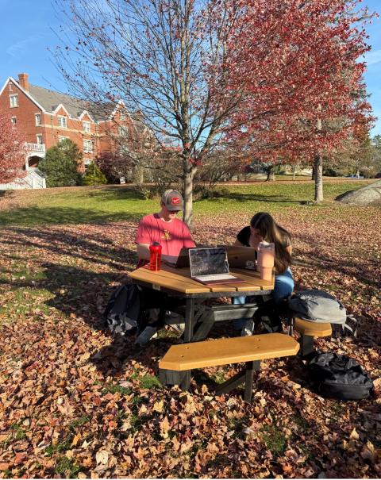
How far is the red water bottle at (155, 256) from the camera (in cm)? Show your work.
Opposite edges: (155, 242), (155, 271)
Physical span ≈ 30.1 cm
Span in the image = 271 - 242 = 29 px
Focal length ≈ 380 px
Distance from the camera = focal length * physical span / span in the image = 380 * 30.1 / 29 = 394.4 cm
